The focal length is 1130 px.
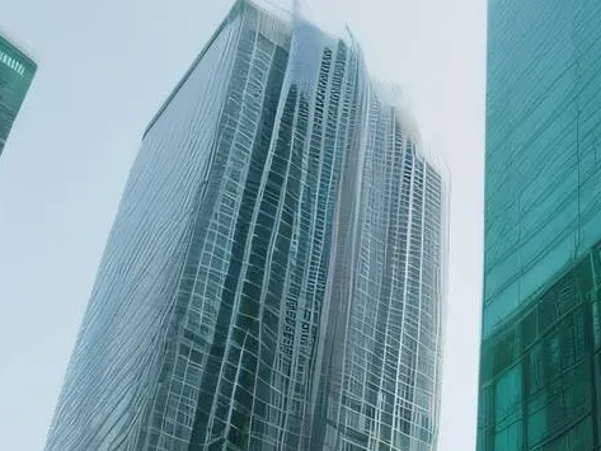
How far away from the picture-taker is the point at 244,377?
224ft

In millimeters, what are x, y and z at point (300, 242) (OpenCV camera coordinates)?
(105, 1174, 78072)

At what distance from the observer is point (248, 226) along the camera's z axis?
7522 cm

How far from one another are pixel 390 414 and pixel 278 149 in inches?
823

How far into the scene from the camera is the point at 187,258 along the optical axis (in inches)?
2807

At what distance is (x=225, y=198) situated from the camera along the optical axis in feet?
249

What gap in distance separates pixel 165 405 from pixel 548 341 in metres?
25.2

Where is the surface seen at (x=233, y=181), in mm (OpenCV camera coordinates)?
(-4238, -2833, 77293)

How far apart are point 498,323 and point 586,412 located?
34.2ft

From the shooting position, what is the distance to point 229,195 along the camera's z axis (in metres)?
76.2

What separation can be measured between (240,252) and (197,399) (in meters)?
12.4

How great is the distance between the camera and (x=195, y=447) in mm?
62741

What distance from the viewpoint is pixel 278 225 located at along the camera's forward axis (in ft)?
254

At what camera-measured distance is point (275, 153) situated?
81.5m

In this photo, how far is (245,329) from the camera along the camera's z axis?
70420mm

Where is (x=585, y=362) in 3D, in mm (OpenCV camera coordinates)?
(10852, 5231, 42104)

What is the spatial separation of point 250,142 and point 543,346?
127 ft
